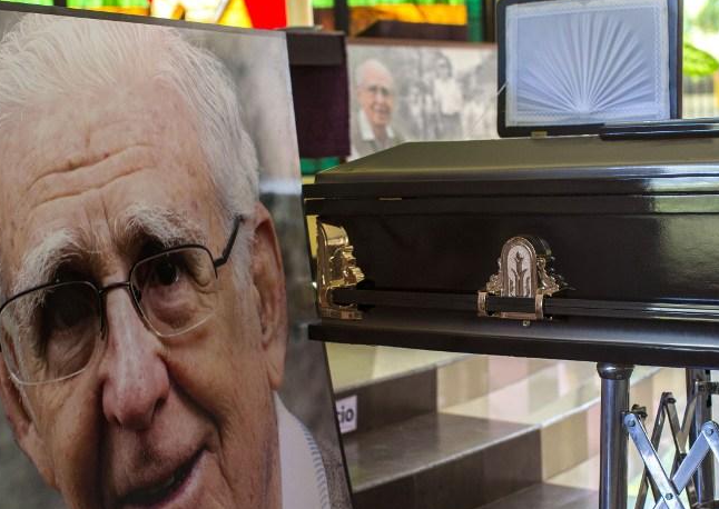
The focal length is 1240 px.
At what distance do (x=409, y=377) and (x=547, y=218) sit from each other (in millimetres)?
1716

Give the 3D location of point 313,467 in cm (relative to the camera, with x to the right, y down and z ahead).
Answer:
(-9, 41, 240)

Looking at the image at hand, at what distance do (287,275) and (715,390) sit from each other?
85cm

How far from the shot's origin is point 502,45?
8.18 ft

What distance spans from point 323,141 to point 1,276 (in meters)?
1.88

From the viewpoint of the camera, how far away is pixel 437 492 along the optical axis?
3.25 m

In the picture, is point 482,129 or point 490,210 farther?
point 482,129

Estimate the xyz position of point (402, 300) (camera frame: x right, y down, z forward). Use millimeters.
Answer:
(79, 85, 2264)

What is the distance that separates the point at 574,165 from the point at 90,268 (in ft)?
2.61

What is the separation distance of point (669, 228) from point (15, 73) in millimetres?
1039

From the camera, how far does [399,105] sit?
567cm

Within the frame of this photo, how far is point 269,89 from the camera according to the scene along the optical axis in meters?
2.39

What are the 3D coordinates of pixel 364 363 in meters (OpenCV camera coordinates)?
(0.02, 0.34, 3.89)

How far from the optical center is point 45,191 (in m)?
1.91

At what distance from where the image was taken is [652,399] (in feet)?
16.6

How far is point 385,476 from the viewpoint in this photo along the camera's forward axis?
309cm

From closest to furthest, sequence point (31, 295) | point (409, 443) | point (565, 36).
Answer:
point (31, 295), point (565, 36), point (409, 443)

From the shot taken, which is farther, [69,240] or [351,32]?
[351,32]

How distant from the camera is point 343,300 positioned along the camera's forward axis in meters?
2.35

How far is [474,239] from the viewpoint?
2.16m

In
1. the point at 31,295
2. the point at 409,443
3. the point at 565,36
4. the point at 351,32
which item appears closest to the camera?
the point at 31,295

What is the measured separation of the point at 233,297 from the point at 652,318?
747mm

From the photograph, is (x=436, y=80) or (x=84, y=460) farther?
(x=436, y=80)
